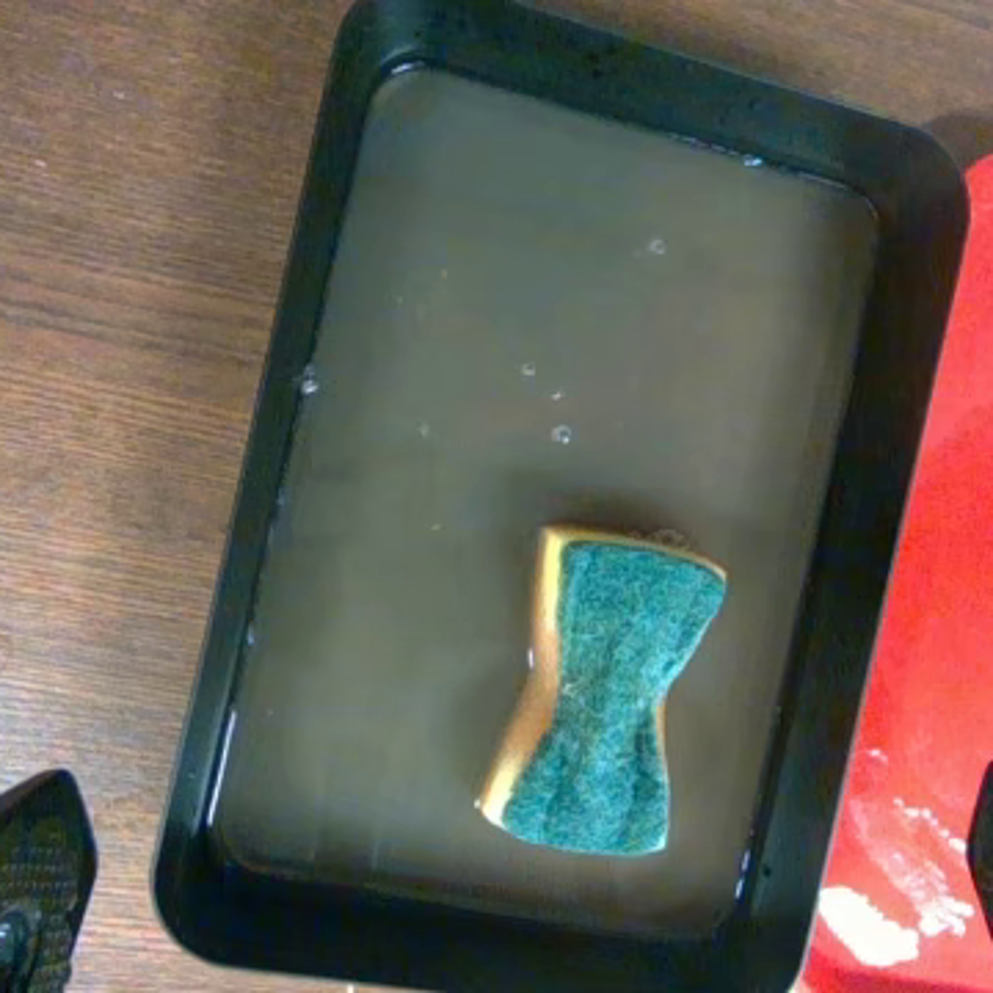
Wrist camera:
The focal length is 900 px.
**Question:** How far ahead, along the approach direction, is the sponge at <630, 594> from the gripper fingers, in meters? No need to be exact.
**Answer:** ~0.15 m

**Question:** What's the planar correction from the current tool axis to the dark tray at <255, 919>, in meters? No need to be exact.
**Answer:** 0.08 m to the left, 0.15 m down

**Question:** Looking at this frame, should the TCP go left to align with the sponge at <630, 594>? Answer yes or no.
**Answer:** No

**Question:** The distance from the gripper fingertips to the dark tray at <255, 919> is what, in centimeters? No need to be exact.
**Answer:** ~20 cm

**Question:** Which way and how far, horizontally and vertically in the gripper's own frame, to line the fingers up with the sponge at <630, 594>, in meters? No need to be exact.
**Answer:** 0.03 m to the right, 0.07 m down

